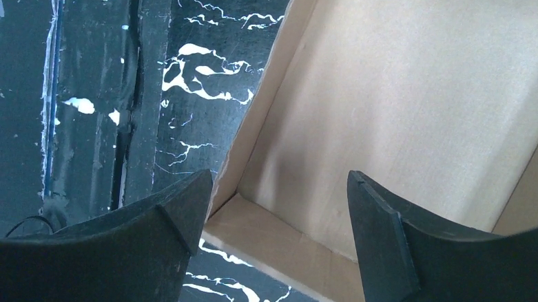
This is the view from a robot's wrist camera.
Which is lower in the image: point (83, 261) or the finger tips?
In the image, point (83, 261) appears lower than the finger tips.

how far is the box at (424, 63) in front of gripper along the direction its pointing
3.6 inches or so.

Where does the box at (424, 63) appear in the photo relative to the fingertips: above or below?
In the photo, the box at (424, 63) is above the fingertips.

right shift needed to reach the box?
yep

